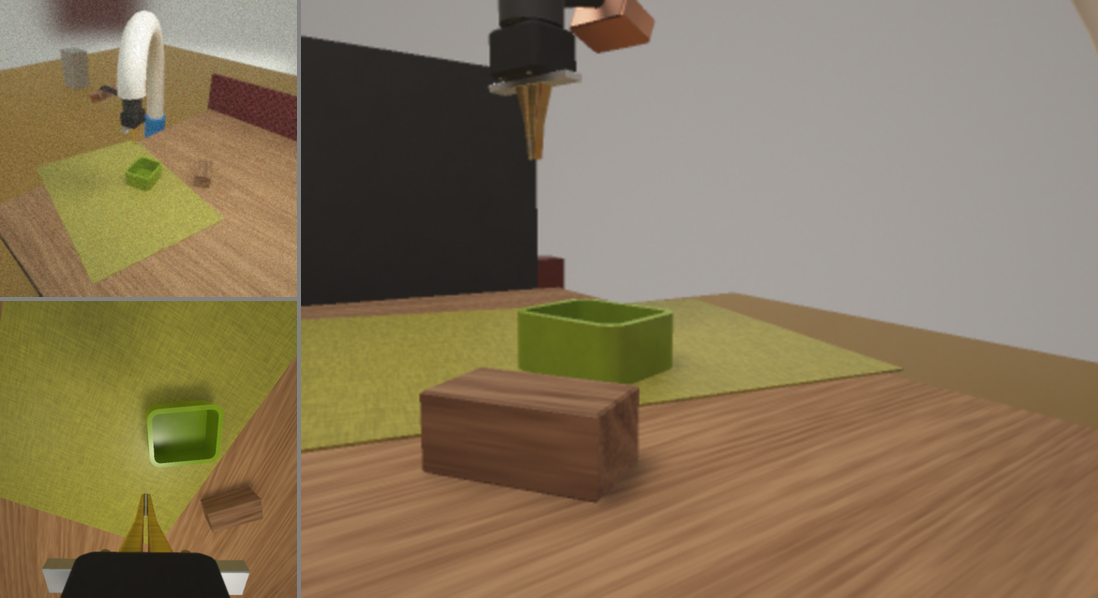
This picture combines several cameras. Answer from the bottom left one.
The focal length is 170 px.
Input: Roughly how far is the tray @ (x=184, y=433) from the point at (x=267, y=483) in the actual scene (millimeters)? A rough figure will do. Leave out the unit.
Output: 207
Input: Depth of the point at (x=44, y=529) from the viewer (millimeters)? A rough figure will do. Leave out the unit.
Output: 359
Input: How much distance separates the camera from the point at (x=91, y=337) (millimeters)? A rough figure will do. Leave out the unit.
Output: 232
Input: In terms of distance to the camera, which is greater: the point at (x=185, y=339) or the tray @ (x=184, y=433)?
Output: tray @ (x=184, y=433)
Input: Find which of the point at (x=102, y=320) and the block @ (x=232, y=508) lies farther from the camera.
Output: block @ (x=232, y=508)
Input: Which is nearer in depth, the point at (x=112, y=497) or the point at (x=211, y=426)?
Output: point at (x=211, y=426)
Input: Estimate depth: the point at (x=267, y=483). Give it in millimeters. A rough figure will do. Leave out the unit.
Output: 347
